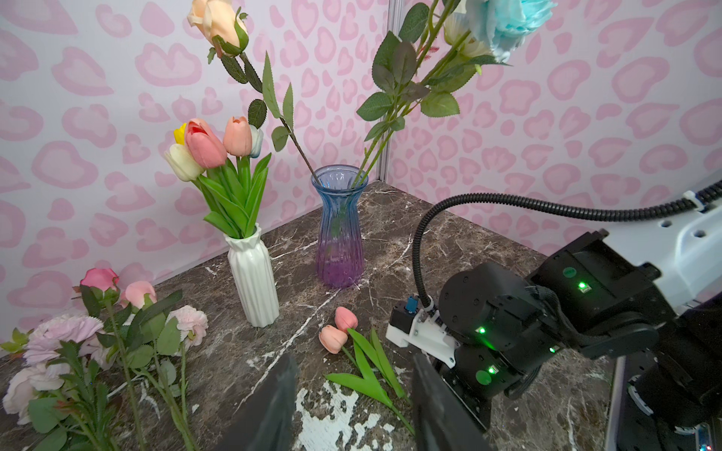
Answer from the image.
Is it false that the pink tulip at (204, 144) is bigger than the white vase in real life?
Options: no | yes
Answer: yes
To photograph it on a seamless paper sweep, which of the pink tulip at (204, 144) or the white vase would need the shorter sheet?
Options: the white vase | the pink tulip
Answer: the pink tulip
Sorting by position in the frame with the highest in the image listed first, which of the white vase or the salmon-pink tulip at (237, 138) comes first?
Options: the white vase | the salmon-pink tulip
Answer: the salmon-pink tulip
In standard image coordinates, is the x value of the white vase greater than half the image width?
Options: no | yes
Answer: no
